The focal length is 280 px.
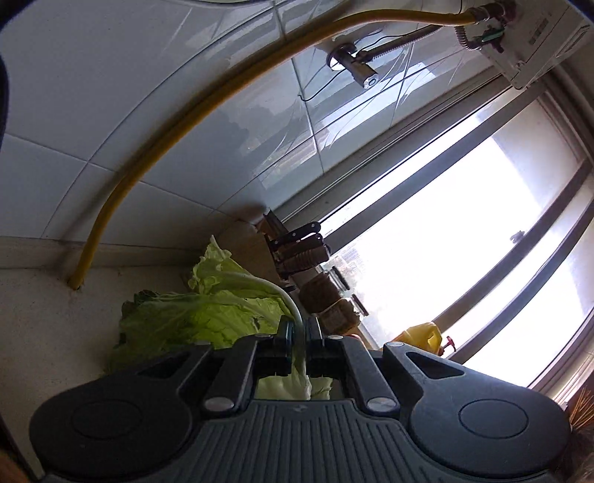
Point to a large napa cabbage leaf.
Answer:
(201,316)

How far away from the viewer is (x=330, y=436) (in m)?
0.049

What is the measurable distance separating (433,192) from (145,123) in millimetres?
779

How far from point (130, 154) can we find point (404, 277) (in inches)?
29.15

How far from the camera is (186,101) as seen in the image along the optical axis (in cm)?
24.6

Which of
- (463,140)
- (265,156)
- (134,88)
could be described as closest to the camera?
(134,88)

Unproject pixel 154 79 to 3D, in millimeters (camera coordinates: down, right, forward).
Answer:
(-169, -137, 197)

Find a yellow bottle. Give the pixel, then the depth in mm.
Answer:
(422, 334), 633 mm

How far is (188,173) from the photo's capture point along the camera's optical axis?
0.378 meters

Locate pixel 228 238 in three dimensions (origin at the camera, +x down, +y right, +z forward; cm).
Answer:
(-4.7, -17.6, 67.6)

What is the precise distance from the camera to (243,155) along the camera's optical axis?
43.4 cm

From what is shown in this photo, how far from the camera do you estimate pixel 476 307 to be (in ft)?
2.402

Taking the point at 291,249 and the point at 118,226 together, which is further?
the point at 291,249

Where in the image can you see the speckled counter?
(48, 319)

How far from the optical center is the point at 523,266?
69.9cm

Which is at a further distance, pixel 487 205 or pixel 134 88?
pixel 487 205

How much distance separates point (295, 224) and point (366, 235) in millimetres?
209

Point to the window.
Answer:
[464,241]

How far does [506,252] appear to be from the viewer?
0.711m

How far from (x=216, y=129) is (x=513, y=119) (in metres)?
1.050

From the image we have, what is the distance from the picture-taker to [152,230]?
43.5 cm
